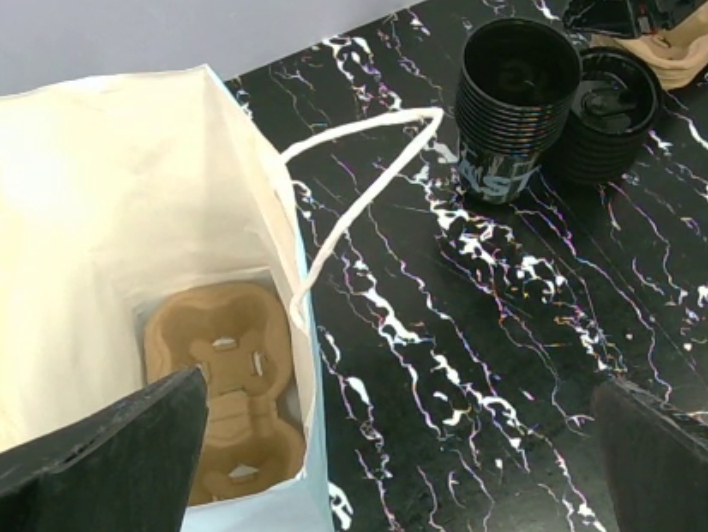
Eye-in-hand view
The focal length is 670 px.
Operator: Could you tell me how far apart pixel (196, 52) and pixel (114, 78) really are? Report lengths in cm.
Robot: Approx. 32.1 centimeters
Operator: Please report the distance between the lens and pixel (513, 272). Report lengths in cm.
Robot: Approx. 56.9 centimeters
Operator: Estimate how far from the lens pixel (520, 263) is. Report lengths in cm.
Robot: Approx. 57.2 centimeters
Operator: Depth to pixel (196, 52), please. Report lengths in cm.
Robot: Approx. 63.4 centimeters
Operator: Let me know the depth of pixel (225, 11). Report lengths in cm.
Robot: Approx. 61.4 centimeters
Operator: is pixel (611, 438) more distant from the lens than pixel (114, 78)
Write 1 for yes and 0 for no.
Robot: 0
